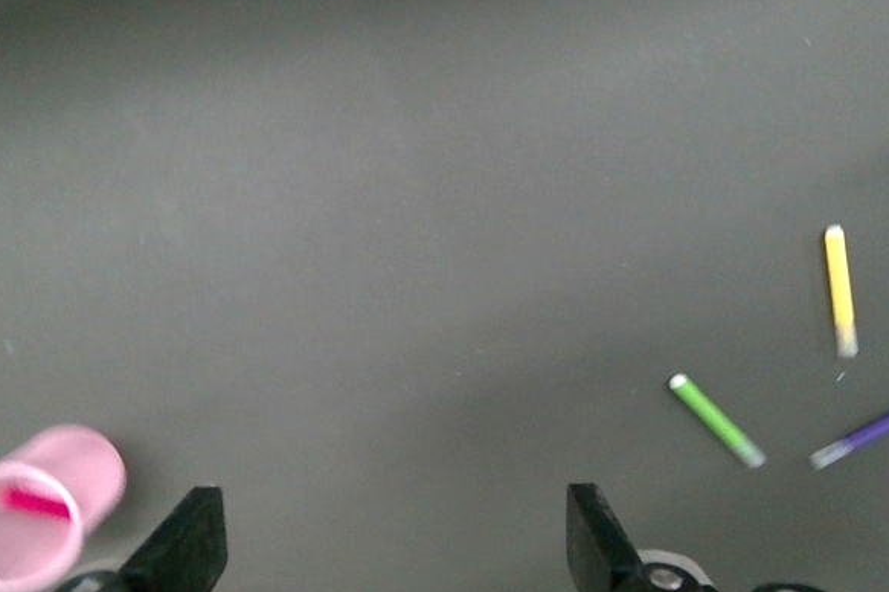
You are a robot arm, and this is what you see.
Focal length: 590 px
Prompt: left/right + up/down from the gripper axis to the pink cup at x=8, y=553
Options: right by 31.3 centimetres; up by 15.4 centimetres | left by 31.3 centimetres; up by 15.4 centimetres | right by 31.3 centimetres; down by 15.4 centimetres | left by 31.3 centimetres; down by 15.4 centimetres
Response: left by 31.3 centimetres; down by 15.4 centimetres

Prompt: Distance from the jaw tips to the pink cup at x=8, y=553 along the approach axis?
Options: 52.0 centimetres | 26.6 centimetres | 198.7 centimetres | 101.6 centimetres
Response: 26.6 centimetres

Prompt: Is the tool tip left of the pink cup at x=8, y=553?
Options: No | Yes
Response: No

